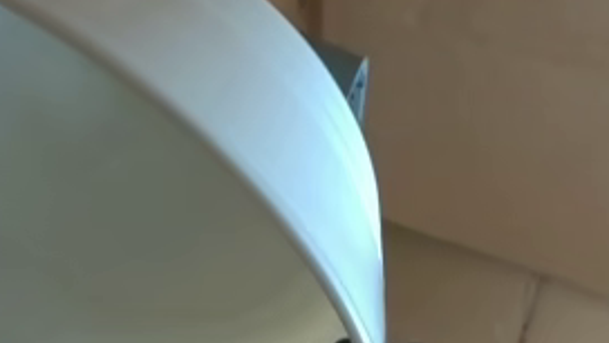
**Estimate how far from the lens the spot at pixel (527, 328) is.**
51.8 in

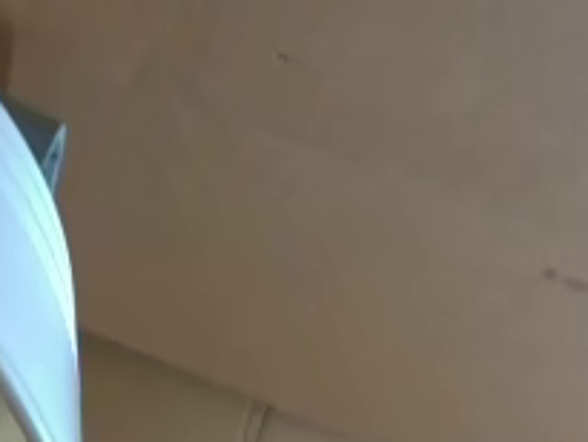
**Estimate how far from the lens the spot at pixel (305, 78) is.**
28.2 in

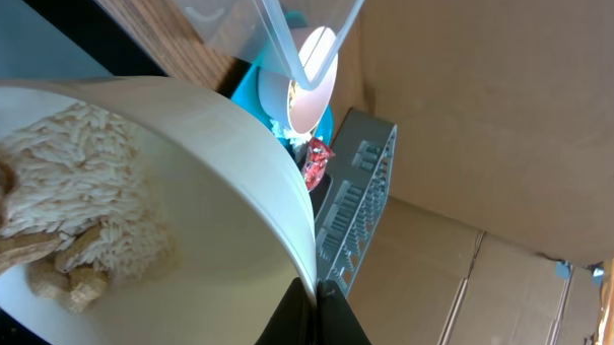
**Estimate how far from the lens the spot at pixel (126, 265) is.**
5.2 in

